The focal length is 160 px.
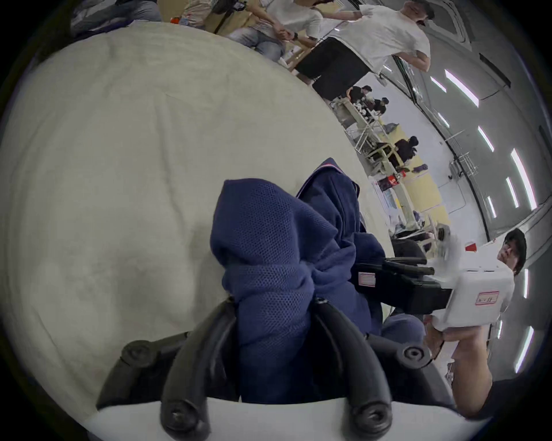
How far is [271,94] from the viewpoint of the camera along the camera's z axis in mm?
330

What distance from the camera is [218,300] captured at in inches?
4.47

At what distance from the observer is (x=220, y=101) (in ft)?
0.655

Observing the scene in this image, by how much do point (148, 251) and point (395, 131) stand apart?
638.2cm

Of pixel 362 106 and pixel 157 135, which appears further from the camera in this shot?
pixel 362 106

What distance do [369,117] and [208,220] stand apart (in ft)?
13.874

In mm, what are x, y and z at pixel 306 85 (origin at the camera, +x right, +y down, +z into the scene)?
(175, -782, 716)

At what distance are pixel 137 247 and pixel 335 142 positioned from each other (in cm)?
56.1

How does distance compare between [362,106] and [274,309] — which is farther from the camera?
[362,106]

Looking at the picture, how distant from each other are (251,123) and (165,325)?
0.882ft

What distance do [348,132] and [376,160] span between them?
36.48 inches

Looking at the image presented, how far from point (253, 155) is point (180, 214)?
123 mm

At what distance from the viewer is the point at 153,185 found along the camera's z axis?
0.110 metres

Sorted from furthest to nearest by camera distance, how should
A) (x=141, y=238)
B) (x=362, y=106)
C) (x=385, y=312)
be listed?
1. (x=362, y=106)
2. (x=385, y=312)
3. (x=141, y=238)

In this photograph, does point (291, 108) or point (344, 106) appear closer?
point (291, 108)

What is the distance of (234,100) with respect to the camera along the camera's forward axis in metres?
0.222

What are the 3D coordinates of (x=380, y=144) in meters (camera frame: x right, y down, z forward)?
(2.274, -1.680, 2.836)

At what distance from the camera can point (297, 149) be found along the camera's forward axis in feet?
0.917

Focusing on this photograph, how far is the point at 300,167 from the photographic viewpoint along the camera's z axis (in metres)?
0.260

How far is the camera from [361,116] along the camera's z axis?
2.879 metres

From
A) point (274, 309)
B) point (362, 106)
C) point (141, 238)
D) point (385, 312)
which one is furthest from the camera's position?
point (362, 106)

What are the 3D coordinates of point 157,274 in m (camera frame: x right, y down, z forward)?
(-0.085, 0.038, 0.093)

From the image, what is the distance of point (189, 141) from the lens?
146 mm
